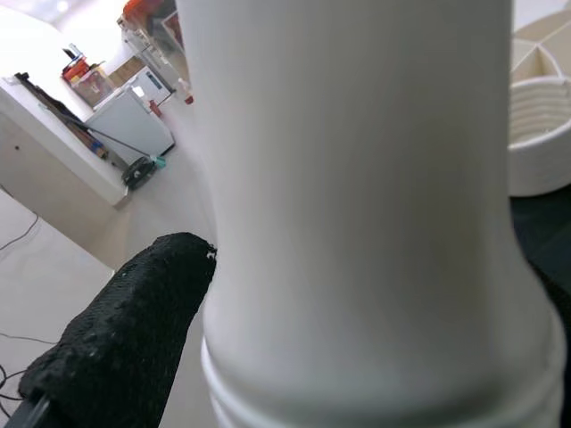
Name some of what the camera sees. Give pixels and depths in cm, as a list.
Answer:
- leg [358, 222]: 5.5 cm

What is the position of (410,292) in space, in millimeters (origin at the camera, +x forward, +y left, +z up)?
(62, -21, -13)

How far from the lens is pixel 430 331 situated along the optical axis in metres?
0.06

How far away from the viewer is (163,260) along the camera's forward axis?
8.1 centimetres

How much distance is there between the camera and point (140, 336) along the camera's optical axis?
66 mm

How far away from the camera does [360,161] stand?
77 millimetres

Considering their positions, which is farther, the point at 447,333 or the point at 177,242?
the point at 177,242

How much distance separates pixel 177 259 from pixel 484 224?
0.210 feet

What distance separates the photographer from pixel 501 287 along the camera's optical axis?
0.222 ft

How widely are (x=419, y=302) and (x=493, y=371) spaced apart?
17 millimetres

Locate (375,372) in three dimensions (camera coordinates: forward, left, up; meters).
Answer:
(0.058, -0.014, -0.025)

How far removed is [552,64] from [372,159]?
0.778ft

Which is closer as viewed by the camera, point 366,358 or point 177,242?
point 366,358

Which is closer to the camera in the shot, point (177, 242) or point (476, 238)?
point (476, 238)

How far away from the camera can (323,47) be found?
2.94 inches

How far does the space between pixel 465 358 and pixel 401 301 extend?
15 millimetres

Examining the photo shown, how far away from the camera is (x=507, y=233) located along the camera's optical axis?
0.256ft

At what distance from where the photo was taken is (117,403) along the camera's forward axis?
5.9 centimetres
